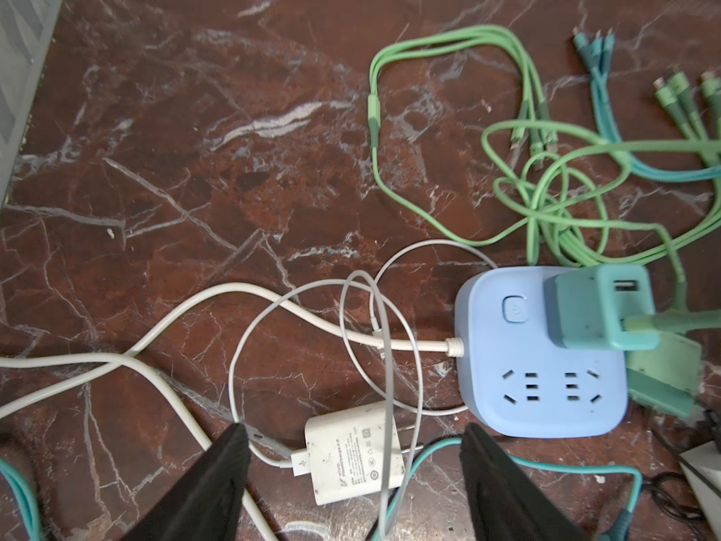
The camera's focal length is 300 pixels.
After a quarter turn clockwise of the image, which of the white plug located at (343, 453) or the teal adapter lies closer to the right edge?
The teal adapter
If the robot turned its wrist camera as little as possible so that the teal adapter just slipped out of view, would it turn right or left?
Left
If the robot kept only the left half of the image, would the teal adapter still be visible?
No
